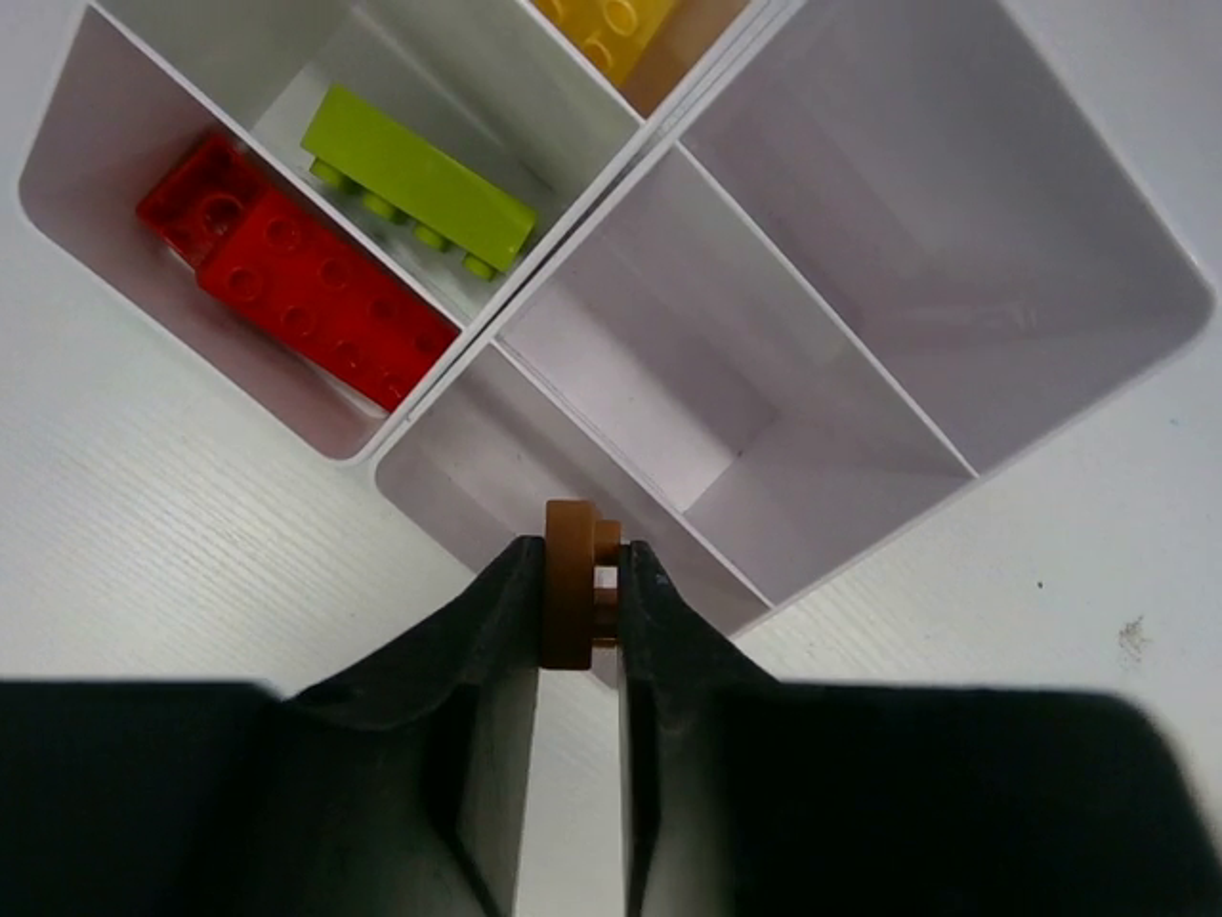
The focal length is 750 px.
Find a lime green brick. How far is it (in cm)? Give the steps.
Pixel: (417, 182)
Opposite edges: (393, 220), (438, 149)
Apparent size = sqrt((438 - 393)^2 + (220 - 149)^2) = 84 px
Real size ≈ 2.3 cm
Depth = focal length * real size / apparent size = 750 * 2.3 / 84 = 20.5 cm
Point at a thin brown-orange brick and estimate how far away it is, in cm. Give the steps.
Pixel: (568, 593)
Opposite edges: (579, 668), (584, 500)
Apparent size = sqrt((584 - 579)^2 + (668 - 500)^2) = 168 px
Real size ≈ 3.0 cm
Depth = focal length * real size / apparent size = 750 * 3.0 / 168 = 13.4 cm
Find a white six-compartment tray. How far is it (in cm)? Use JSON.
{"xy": [1184, 306], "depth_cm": 13.5}
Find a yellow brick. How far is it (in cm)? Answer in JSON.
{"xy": [608, 29], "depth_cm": 17.0}
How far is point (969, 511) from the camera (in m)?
0.281
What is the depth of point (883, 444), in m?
0.178
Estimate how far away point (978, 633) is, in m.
0.291
